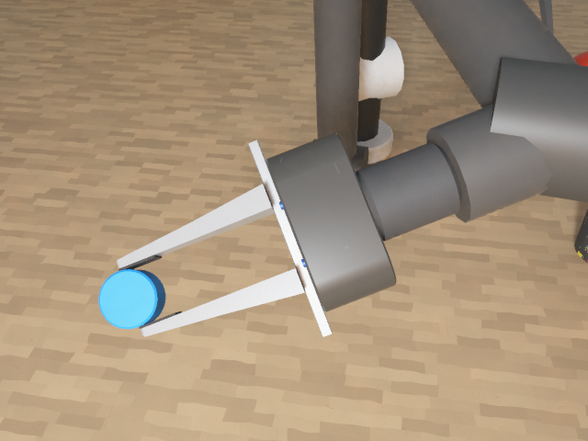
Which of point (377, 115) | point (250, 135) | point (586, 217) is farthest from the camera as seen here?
point (250, 135)

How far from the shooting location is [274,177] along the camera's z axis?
0.327 meters

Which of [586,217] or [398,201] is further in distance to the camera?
[586,217]

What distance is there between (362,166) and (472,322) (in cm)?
26.7

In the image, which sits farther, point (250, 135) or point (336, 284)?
point (250, 135)

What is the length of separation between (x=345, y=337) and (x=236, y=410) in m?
0.171

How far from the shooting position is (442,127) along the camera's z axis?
33.3 centimetres

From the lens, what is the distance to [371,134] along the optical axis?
3.565 ft

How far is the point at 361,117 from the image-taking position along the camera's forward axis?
1.055 m

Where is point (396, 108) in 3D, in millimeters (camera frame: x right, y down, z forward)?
(215, -234, 1255)

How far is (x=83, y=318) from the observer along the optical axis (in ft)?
2.633

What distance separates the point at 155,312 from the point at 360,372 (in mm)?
446

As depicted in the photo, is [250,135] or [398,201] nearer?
[398,201]

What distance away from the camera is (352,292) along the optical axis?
0.325 metres

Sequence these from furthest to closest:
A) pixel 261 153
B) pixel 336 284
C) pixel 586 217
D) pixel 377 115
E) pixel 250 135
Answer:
pixel 250 135 > pixel 377 115 > pixel 586 217 > pixel 261 153 > pixel 336 284

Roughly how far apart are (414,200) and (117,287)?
17.1cm

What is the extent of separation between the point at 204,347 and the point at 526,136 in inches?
21.56

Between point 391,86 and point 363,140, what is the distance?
111 mm

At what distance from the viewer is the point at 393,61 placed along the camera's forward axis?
1.004 m

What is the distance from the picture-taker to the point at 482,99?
366 mm

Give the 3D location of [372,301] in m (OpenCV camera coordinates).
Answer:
(0.108, 0.112, 0.824)

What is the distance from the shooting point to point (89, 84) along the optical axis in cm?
134.8

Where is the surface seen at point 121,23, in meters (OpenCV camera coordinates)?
(-0.473, -0.541, 1.642)
